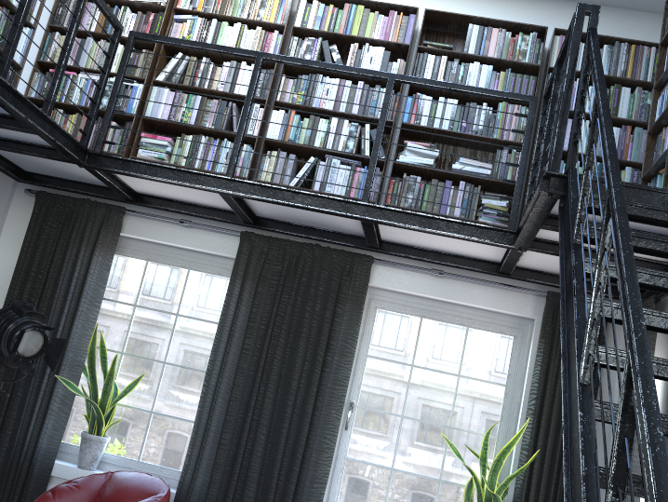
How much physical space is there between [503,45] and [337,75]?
1.17 m

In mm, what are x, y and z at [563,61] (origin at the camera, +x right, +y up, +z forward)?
(1186, 981, 4220)

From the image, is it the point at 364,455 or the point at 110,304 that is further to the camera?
the point at 110,304

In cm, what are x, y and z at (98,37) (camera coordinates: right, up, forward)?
(-174, 157, 601)

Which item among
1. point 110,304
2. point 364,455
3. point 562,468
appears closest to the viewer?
point 562,468

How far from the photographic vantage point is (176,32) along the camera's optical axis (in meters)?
5.90

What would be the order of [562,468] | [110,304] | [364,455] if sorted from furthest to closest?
[110,304] → [364,455] → [562,468]

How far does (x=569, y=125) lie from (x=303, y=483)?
9.57 feet

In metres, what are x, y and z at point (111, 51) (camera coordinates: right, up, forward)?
(-1.39, 1.24, 5.08)

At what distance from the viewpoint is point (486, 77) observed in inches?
220

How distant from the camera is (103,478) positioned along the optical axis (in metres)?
5.28

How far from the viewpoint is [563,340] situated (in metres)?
2.77

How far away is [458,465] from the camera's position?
548cm

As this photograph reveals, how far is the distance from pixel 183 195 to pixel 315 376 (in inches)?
59.5

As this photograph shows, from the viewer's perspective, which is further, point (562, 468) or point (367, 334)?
point (367, 334)

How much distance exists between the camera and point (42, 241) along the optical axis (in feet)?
19.1

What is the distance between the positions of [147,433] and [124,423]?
185mm

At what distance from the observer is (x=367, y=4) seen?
19.1 feet

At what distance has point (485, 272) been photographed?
552 centimetres

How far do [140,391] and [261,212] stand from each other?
59.8 inches

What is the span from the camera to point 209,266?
5.90 metres

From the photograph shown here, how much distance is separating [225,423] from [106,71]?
236 centimetres

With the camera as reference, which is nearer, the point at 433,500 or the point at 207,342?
the point at 433,500
